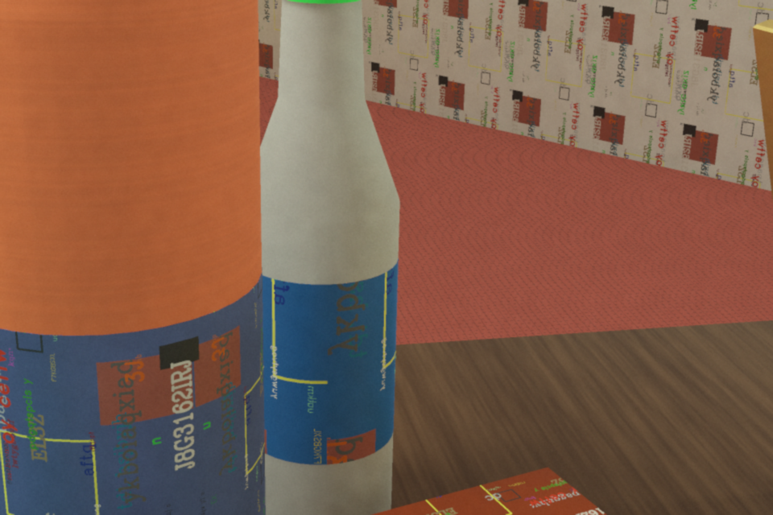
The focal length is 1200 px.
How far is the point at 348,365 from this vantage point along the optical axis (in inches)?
17.79

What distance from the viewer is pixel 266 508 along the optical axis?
48.0 centimetres

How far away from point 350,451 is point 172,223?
0.637ft

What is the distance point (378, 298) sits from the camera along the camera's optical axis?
1.478ft

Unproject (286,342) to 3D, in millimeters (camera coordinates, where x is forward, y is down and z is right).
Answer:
(448, 32, -37)

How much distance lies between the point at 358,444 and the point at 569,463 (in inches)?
5.00

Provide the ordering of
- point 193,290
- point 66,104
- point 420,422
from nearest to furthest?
point 66,104, point 193,290, point 420,422

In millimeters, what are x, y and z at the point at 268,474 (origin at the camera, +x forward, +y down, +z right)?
(474, 85, -46)

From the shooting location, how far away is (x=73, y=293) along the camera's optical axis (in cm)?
29.2

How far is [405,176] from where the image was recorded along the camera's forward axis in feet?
10.482

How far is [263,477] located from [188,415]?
0.053 metres

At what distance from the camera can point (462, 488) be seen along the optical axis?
1.725ft

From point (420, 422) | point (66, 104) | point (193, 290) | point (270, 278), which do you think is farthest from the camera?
point (420, 422)

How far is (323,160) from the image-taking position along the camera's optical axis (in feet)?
1.409

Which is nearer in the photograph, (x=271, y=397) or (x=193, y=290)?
(x=193, y=290)

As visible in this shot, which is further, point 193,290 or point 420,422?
point 420,422

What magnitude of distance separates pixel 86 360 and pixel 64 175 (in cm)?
4.8

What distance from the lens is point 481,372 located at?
0.634 meters

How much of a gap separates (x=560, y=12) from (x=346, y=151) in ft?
10.221

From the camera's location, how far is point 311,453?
0.462 m

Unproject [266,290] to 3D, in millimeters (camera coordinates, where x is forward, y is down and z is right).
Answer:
(446, 12, -45)

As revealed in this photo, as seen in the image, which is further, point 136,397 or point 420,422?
point 420,422

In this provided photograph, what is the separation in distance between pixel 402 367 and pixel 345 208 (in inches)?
8.72
